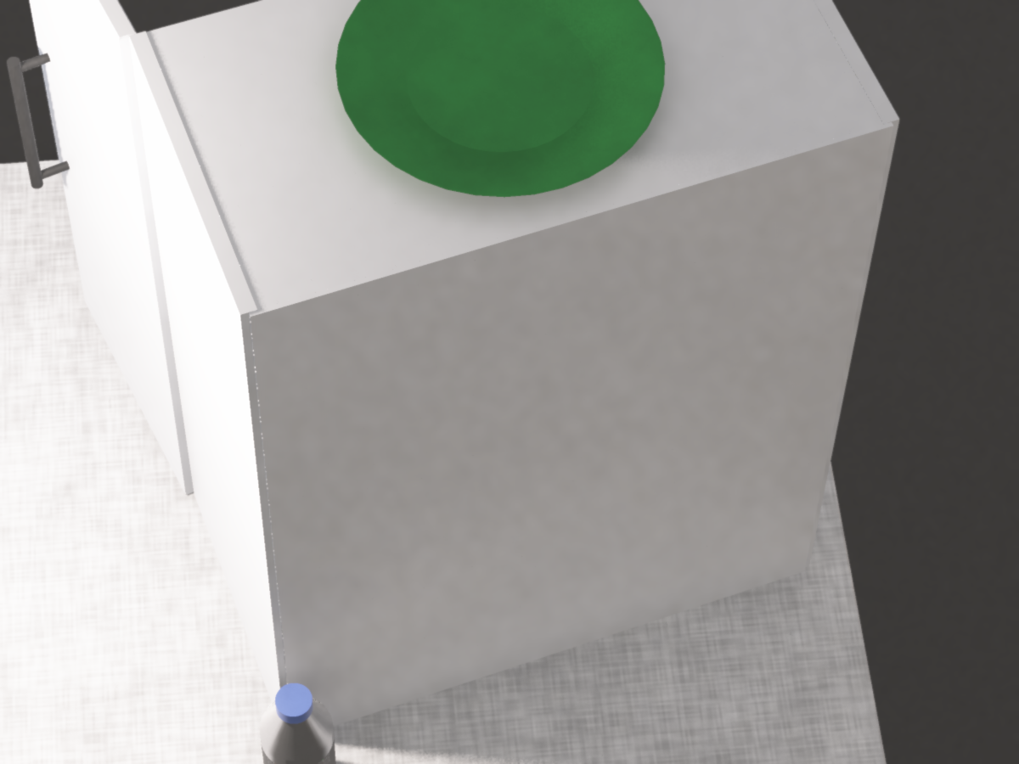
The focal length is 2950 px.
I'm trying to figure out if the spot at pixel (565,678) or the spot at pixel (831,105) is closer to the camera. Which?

the spot at pixel (831,105)

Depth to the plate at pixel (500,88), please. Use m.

roughly 2.10 metres

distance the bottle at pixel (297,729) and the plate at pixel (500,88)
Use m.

roughly 0.59 metres

